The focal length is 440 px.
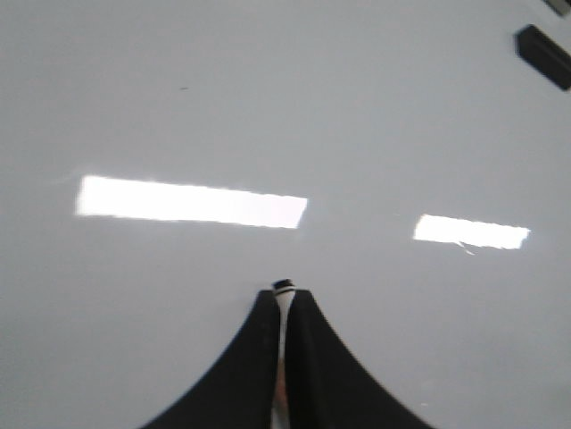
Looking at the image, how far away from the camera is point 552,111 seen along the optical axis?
638 millimetres

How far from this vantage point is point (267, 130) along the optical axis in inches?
15.48

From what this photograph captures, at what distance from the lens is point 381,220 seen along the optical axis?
0.400 meters

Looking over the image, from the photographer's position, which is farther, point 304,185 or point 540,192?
point 540,192

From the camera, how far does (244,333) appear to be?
0.287 feet

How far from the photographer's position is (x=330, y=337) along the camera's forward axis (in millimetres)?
89

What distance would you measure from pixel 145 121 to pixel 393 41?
321 mm

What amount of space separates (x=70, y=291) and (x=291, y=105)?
245 millimetres

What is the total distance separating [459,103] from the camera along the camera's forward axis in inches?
21.10

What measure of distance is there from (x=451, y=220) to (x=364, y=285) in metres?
0.134

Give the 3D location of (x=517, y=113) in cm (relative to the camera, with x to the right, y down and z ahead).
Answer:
(30.6, -10.9, 58.9)

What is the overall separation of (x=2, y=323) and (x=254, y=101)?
25.5 cm

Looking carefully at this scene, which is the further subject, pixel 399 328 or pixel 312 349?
pixel 399 328

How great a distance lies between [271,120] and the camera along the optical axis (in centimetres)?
40.0

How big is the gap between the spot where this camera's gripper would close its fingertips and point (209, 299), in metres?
0.205

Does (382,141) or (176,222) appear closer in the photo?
(176,222)

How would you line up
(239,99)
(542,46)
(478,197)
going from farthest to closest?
1. (542,46)
2. (478,197)
3. (239,99)

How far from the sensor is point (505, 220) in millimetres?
478

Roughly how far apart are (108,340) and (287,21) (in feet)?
1.146

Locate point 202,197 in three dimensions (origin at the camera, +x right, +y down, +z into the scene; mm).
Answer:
(-64, 1, 340)

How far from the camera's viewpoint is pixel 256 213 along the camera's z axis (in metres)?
0.352

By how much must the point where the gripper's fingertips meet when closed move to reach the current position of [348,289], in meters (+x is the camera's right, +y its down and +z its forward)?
(0.051, 0.042, 0.241)

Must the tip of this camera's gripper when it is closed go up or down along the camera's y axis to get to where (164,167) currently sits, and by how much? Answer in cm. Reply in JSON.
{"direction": "up", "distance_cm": 5.5}

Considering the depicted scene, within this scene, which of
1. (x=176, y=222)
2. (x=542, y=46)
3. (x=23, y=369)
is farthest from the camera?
(x=542, y=46)

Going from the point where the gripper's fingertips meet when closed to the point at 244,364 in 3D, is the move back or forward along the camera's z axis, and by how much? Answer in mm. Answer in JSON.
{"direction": "back", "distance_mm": 38}

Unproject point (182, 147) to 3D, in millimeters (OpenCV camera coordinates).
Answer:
(-83, -40, 353)

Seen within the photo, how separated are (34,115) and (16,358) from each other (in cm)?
16.6
